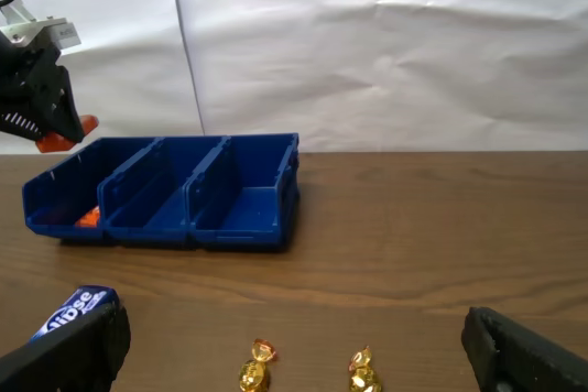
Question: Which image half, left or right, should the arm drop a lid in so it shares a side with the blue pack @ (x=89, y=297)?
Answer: left

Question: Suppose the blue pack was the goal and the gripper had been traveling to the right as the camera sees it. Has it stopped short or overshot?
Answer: overshot

